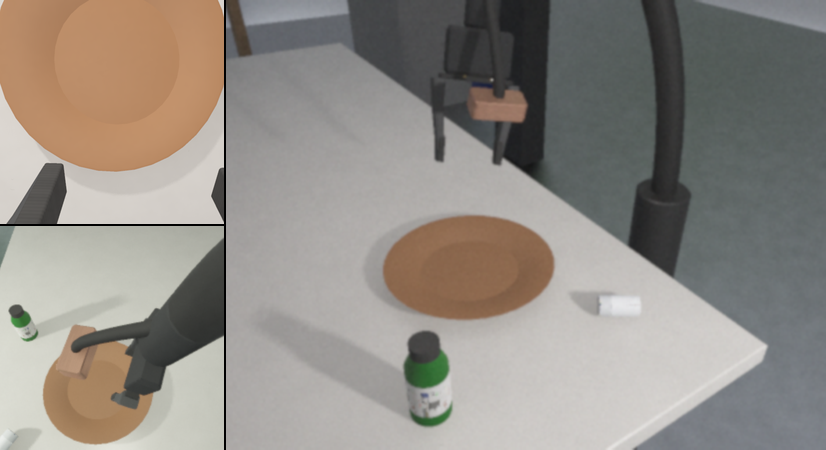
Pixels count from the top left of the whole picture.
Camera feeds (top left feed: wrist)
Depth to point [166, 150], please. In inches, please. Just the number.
8.8
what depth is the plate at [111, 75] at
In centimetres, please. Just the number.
21.2
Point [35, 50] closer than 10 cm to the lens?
nope
